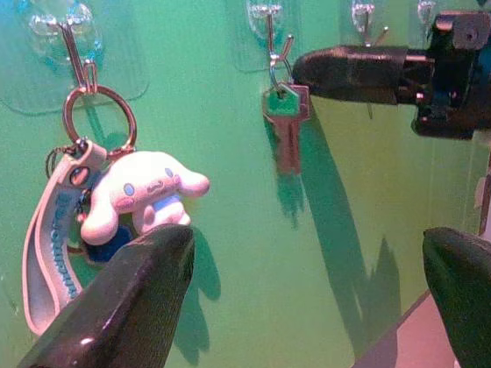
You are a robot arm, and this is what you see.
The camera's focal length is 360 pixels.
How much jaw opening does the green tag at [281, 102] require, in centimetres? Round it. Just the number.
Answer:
2
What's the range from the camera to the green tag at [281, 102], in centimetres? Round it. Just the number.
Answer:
19
